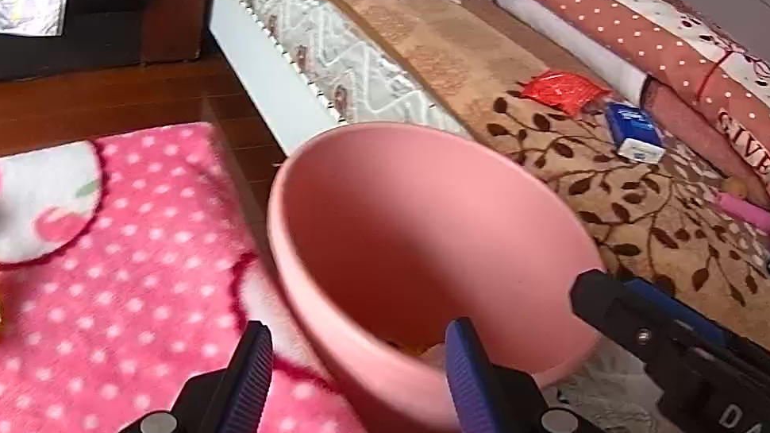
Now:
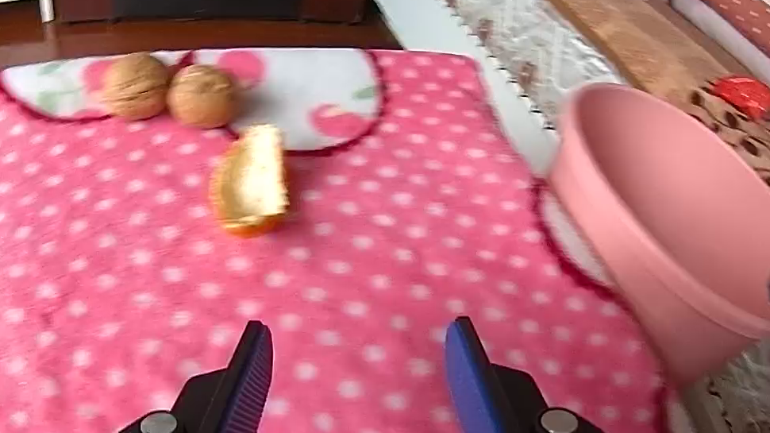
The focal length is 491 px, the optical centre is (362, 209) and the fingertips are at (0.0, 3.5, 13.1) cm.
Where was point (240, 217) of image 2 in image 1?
out of view
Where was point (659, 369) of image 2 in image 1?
out of view
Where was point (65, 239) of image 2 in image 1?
out of view
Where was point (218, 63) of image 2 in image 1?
out of view
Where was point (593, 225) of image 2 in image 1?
[299, 296]
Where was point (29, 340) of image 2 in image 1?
out of view
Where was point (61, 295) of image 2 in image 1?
out of view
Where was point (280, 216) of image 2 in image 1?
out of view
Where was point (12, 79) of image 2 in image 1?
out of view
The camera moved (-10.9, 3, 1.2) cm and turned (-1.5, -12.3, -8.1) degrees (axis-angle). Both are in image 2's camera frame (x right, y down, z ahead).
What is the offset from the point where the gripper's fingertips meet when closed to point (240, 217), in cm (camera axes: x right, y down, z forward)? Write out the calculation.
Match in image 1: out of view, so can't triangulate
Estimated depth ~ 20.5 cm
Right of the camera = (x - centre x) * depth / focal length = (240 - 362) * 20.5 / 491 = -5.1 cm
Down from the camera = (y - centre y) * depth / focal length = (217 - 209) * 20.5 / 491 = 0.3 cm
From the fingertips = (right, down, depth) - fingertips = (-5.1, 0.3, 20.5) - (0.0, 3.5, 13.1) = (-5.1, -3.2, 7.4) cm
Would closing now pinch that exact spot? no
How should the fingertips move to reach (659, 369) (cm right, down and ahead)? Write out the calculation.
Match in image 1: out of view, so can't triangulate
Estimated depth ~ 18.9 cm
Right of the camera ~ 13.8 cm
Down from the camera ~ 7.4 cm
From the fingertips = (right, down, depth) - fingertips = (13.8, 7.4, 18.9) - (0.0, 3.5, 13.1) = (13.8, 3.9, 5.8) cm
Would closing now pinch that exact spot? no
